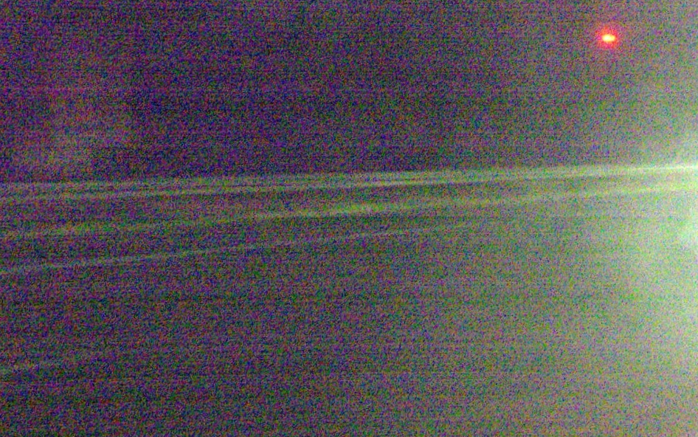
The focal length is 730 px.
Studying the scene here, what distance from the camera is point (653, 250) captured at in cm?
906

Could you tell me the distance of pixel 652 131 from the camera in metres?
29.8

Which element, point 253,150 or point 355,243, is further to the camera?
point 253,150

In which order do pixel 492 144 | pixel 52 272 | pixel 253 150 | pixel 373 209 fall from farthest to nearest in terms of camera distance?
pixel 492 144, pixel 253 150, pixel 373 209, pixel 52 272

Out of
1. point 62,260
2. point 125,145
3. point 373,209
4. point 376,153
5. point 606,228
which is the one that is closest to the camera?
point 62,260

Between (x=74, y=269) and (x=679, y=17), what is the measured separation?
34320mm

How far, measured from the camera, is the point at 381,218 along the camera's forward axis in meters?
13.3

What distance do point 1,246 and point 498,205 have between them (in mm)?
9119

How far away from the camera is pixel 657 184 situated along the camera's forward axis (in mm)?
20176

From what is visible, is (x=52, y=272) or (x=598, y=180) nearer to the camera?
(x=52, y=272)

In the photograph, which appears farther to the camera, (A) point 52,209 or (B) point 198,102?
(B) point 198,102

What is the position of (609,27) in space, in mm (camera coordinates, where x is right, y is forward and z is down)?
(13109, 34826, -9170)

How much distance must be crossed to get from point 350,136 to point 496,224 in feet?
33.0

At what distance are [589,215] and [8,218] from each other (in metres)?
10.6

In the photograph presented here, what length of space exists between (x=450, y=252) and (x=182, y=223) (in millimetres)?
5350

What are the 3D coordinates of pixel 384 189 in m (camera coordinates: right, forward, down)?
(0.91, 18.56, -0.70)

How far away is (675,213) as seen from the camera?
13332mm

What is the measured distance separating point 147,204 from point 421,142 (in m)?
10.7

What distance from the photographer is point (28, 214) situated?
14.2 m

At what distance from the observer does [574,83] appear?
33.7m

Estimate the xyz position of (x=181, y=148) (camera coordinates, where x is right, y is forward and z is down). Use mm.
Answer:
(-4267, 19850, -1785)

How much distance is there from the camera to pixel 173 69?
67.7ft

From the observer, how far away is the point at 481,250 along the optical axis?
30.9ft
